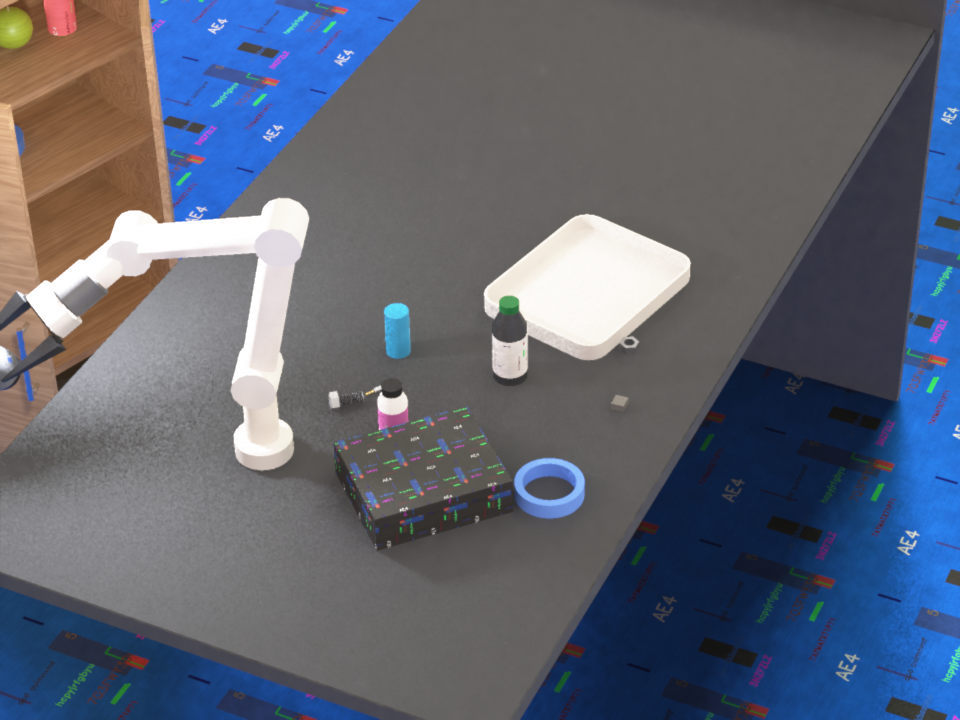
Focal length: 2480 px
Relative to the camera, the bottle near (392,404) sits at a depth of 353 centimetres.
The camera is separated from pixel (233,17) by 611 centimetres.
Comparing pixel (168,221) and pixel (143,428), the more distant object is pixel (168,221).
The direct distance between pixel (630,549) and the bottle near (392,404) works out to 122 centimetres.
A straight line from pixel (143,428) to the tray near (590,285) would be 73 centimetres long.
